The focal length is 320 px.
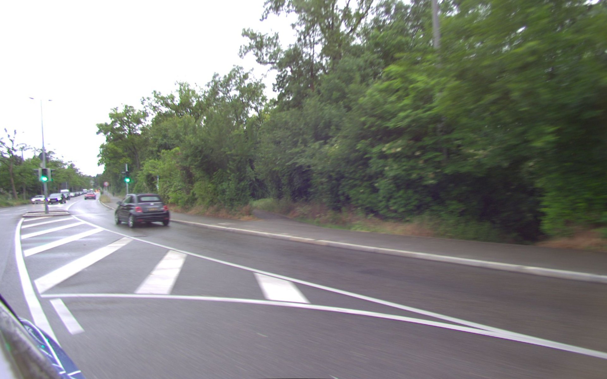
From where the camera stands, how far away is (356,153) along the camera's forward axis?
1366cm

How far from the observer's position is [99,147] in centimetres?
6141

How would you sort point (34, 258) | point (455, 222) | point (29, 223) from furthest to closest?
point (29, 223) → point (455, 222) → point (34, 258)

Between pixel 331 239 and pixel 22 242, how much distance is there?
10018 mm

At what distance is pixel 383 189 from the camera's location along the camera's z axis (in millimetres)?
12154

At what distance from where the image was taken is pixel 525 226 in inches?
482

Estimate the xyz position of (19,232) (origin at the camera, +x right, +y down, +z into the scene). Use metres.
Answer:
(-11.49, 1.76, 12.95)

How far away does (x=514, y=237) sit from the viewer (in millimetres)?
11298

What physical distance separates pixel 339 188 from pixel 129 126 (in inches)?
2522

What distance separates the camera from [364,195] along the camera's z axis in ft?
42.2

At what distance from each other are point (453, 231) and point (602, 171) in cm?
404

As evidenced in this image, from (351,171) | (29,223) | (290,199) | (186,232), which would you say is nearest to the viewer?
(186,232)

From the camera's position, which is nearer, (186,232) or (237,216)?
(186,232)

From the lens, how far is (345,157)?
45.3 feet

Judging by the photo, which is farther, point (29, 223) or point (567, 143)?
point (29, 223)

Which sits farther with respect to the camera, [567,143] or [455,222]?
[455,222]

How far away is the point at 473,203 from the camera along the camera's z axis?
11940 millimetres

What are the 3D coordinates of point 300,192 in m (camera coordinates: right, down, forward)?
(0.13, 0.27, 21.75)

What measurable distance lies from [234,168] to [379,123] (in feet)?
27.3

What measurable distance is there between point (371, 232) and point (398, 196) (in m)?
1.96

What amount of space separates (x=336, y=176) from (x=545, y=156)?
7471mm

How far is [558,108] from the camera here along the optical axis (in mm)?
7869

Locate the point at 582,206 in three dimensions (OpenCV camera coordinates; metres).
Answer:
(7.05, 0.43, 7.83)
